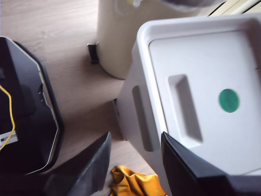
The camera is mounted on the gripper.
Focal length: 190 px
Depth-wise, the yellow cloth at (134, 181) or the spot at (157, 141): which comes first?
the spot at (157, 141)

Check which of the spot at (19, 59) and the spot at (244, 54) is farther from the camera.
My answer is the spot at (19, 59).

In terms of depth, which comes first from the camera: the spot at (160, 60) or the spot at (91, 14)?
It looks like the spot at (160, 60) is nearer.

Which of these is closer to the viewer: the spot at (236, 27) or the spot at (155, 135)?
The spot at (155, 135) is in front.

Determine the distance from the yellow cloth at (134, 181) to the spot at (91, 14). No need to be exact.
Around 851mm.

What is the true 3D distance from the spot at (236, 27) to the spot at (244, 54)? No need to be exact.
Around 45mm, point to point.

